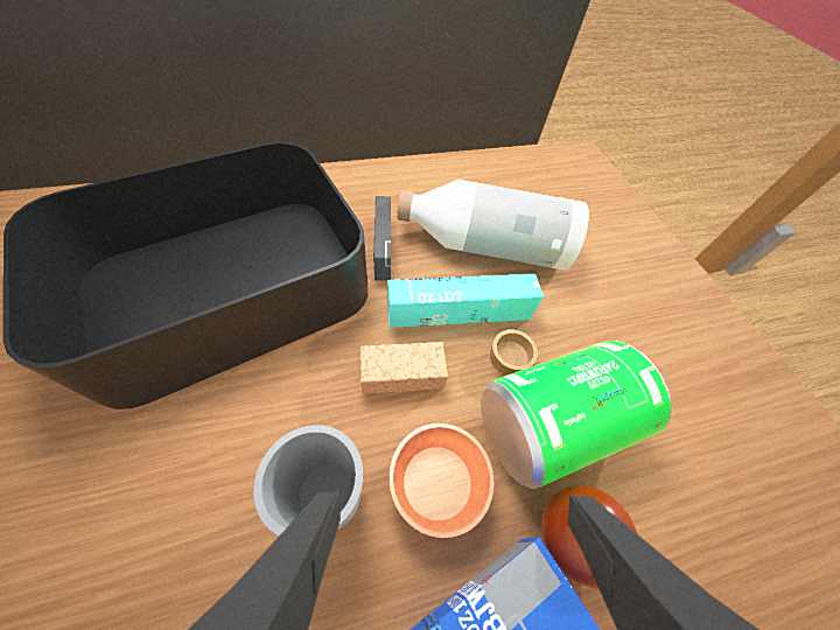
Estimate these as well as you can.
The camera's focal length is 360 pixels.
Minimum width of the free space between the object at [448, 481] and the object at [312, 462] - 0.7 inches
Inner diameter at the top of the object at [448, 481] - 2.5 inches
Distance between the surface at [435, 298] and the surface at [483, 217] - 3.7 inches
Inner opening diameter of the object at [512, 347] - 1.3 inches
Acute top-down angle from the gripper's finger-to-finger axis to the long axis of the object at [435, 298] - 7°
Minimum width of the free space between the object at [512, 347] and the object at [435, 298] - 0.7 inches
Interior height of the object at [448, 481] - 1.0 inches
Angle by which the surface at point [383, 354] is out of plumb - 90°
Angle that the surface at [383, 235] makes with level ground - 0°
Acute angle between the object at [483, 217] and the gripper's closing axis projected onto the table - 10°
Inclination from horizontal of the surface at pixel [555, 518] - 68°
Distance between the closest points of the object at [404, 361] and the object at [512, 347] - 1.7 inches
